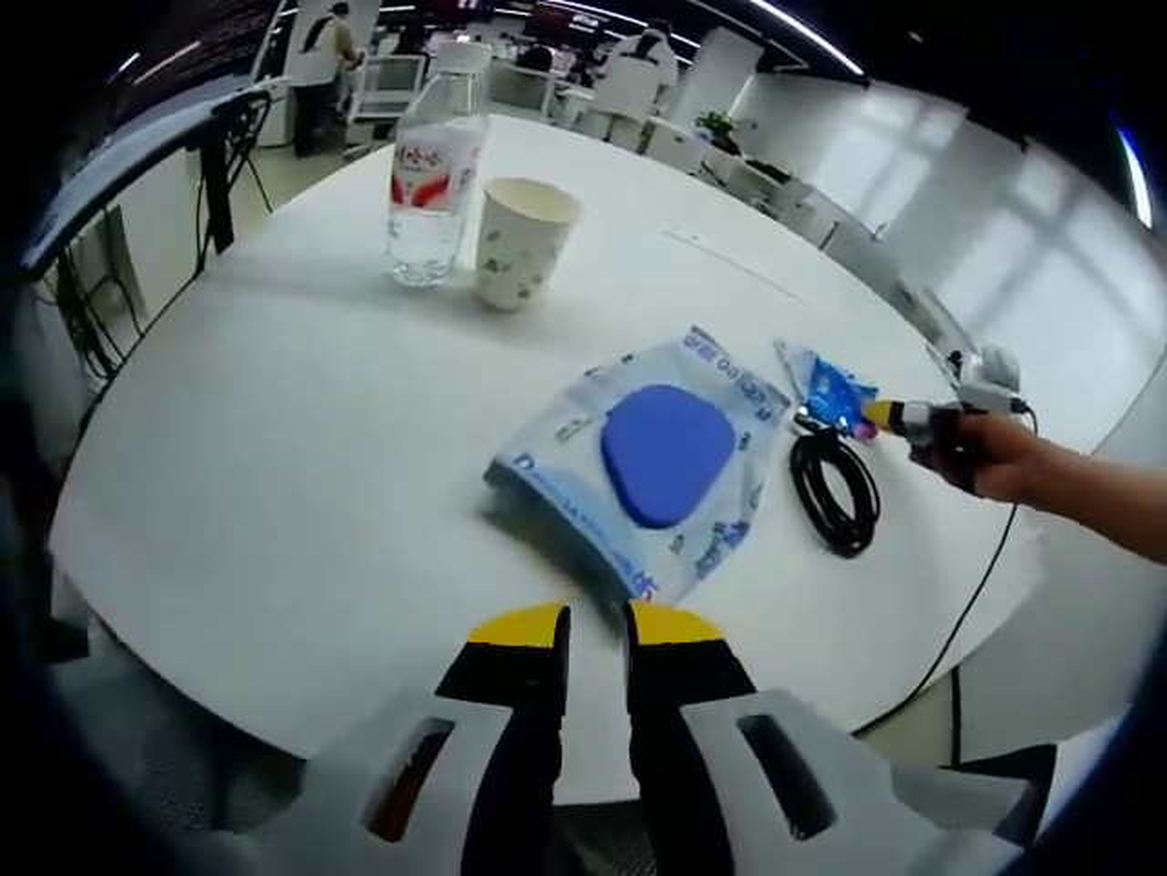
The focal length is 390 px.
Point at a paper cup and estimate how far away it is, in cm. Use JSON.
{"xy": [504, 260], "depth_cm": 22.2}
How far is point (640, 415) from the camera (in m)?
0.233
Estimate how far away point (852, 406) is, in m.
0.360
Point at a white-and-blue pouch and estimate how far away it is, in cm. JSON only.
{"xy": [553, 460], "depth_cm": 18.8}
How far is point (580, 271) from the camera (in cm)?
33.1
